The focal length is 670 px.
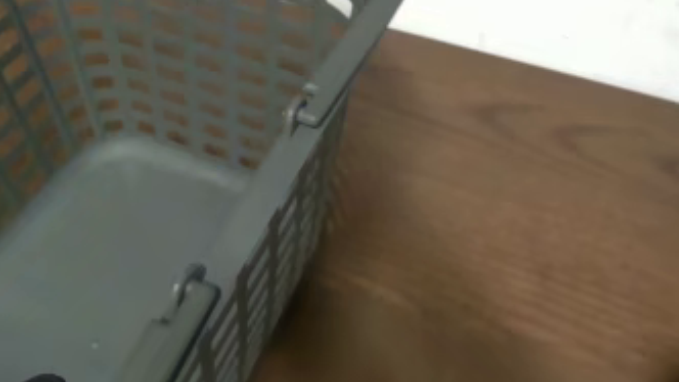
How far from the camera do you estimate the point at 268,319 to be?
45.4 centimetres

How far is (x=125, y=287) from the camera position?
1.784 feet

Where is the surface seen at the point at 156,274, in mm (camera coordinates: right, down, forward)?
(-148, 68, 552)

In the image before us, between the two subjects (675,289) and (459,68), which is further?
(459,68)

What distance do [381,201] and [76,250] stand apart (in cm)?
26.5

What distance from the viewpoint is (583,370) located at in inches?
20.56

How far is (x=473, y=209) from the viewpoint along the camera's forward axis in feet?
2.027

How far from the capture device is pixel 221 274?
25.8 centimetres

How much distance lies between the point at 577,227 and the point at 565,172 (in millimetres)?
67

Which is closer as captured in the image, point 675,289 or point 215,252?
point 215,252

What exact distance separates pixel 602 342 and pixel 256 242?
0.381m

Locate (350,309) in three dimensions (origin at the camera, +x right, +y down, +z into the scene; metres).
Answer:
(0.010, 0.098, 0.552)

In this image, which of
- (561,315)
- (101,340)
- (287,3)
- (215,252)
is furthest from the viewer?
(561,315)

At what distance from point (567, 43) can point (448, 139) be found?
0.606ft

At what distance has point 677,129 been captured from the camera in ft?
2.266

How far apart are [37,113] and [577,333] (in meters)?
0.478

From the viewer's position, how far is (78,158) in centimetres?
60.6

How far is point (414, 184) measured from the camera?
2.085 ft

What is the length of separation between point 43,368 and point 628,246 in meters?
0.498

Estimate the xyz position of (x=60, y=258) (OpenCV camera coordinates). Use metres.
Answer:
(-0.226, 0.055, 0.557)

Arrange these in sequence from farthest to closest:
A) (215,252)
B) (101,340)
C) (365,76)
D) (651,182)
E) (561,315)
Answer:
1. (365,76)
2. (651,182)
3. (561,315)
4. (101,340)
5. (215,252)

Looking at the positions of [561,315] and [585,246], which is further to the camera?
[585,246]

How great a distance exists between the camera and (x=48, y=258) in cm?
55.7
